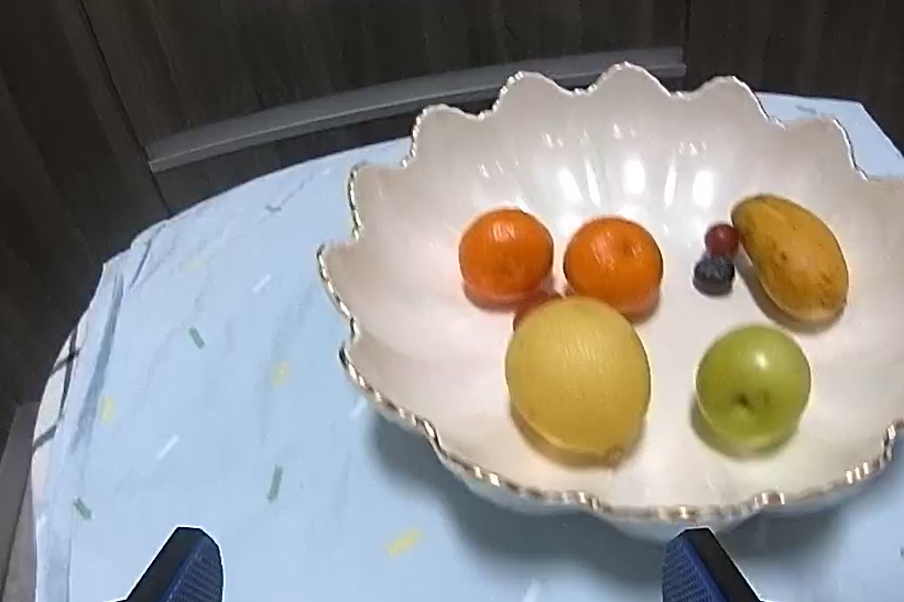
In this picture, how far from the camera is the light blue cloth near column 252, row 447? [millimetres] 293
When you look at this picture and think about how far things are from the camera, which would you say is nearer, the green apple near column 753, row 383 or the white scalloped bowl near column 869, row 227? green apple
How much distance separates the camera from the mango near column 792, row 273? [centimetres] 27.7
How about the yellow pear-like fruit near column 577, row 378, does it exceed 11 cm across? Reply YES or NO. NO.
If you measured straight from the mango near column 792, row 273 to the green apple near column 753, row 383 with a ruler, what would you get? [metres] 0.077
